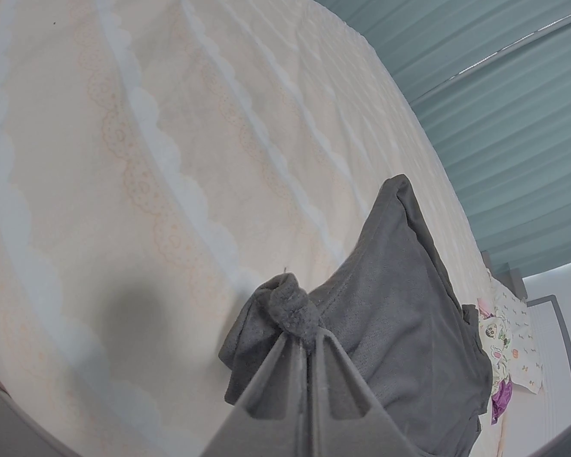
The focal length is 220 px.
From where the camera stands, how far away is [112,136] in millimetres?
88

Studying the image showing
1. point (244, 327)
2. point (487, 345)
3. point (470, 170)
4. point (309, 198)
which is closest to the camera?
point (244, 327)

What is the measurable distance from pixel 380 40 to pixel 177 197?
5.702 feet

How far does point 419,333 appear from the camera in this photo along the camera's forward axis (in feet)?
0.70

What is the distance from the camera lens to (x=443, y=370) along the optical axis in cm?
24.5

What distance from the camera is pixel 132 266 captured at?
0.272ft

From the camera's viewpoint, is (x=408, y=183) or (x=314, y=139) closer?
(x=314, y=139)

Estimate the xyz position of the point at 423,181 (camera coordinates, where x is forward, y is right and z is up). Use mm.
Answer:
(463, 325, 109)

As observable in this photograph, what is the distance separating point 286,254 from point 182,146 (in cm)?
8.7

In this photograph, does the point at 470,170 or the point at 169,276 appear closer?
the point at 169,276

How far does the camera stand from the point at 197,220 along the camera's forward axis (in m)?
0.11

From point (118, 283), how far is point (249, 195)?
0.275ft

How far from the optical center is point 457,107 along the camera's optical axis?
1054mm

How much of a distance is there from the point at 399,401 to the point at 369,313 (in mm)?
98

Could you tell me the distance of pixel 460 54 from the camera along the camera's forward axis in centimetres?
87.8

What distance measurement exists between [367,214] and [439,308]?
0.693 feet

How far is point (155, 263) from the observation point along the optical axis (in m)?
0.09

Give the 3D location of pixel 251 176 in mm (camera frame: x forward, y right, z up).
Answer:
(139, -22, 33)

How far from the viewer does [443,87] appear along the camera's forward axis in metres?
1.04

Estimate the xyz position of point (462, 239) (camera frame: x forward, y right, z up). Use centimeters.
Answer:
(66.9, 64.4, -4.9)

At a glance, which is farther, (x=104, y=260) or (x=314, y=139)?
(x=314, y=139)

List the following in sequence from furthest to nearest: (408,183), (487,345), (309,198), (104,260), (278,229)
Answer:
(487,345)
(408,183)
(309,198)
(278,229)
(104,260)

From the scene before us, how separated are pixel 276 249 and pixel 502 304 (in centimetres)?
149.0
